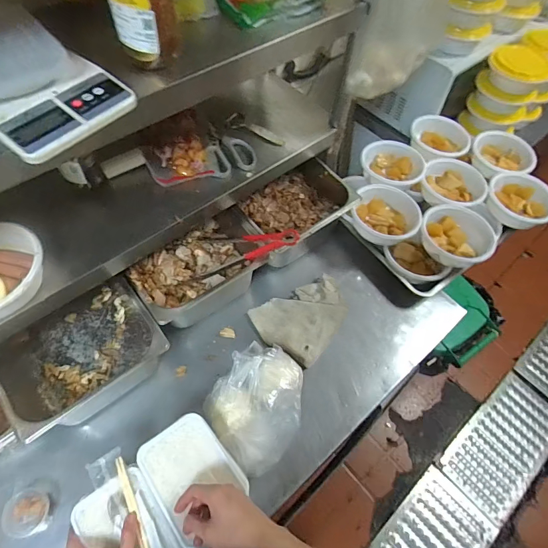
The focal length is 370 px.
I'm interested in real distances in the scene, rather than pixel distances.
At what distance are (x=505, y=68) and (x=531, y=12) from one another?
0.242 m

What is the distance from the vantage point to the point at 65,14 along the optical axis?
57.2 centimetres

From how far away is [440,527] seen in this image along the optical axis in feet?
4.560

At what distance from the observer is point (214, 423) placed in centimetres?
69.0

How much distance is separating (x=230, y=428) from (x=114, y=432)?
263 millimetres

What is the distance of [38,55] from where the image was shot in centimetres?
44.9

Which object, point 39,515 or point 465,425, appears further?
point 465,425

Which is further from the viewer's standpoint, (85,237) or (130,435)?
(130,435)

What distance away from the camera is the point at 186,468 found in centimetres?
58.1

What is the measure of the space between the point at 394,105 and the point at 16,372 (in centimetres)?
127.4

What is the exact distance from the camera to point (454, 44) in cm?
107.0

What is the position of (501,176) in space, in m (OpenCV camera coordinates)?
(0.632, -0.272, 1.043)

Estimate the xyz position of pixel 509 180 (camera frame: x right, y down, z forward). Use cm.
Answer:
(66.0, -26.3, 105.1)

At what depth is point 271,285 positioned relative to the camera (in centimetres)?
94.4

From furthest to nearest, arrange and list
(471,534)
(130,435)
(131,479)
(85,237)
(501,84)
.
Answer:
(471,534)
(501,84)
(130,435)
(85,237)
(131,479)

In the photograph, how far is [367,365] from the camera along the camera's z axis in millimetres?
831

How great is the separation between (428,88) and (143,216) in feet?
3.059

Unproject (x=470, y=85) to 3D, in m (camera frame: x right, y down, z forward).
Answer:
(0.615, -0.590, 1.175)

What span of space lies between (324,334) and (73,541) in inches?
21.45

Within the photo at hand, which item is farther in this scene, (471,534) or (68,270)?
(471,534)

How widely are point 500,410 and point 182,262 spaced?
1.609 metres

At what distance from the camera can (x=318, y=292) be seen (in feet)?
2.877

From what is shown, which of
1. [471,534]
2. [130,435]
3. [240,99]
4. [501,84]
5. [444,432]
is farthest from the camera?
[444,432]
